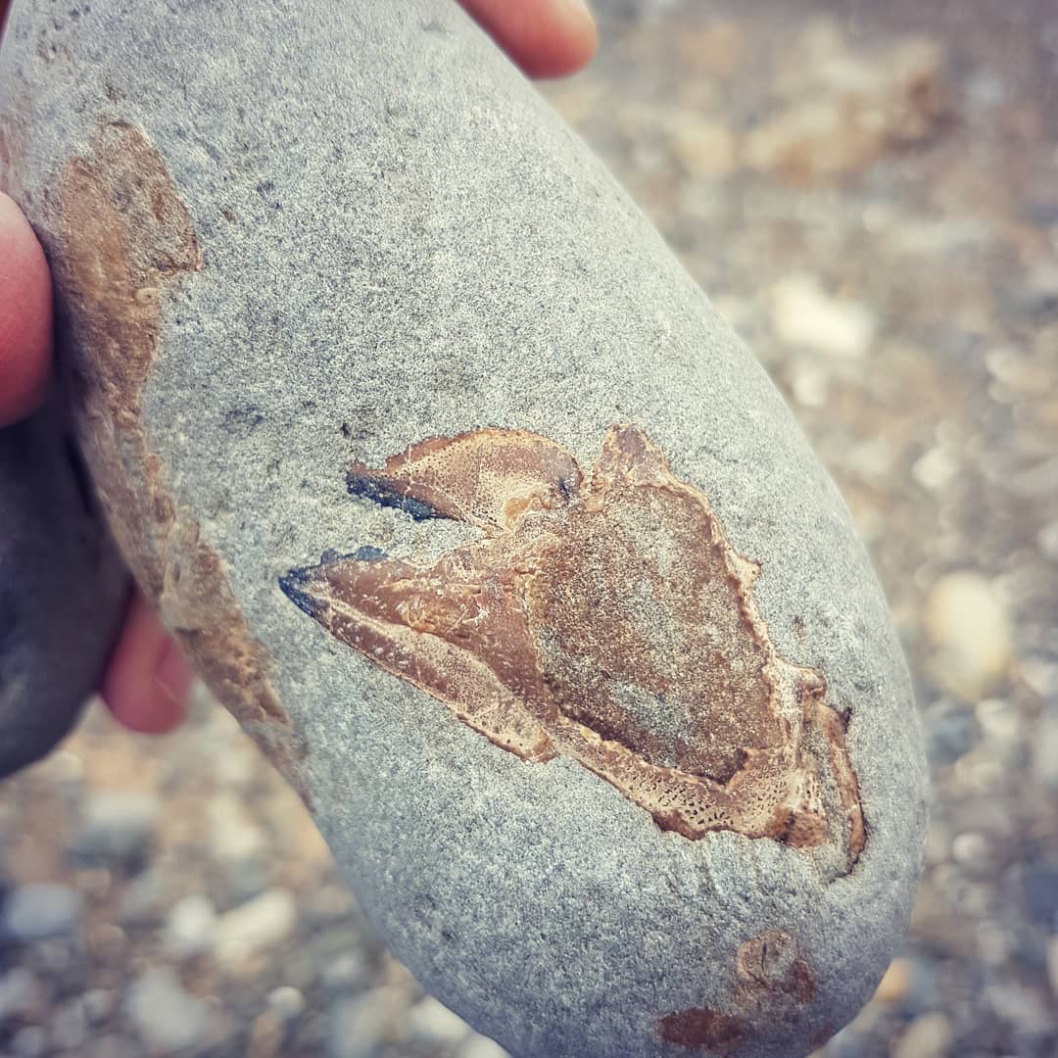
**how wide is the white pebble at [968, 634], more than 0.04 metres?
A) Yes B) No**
B

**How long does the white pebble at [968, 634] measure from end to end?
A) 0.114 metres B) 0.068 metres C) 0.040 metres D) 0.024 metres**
C

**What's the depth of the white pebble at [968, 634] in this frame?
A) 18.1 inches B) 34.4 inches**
A

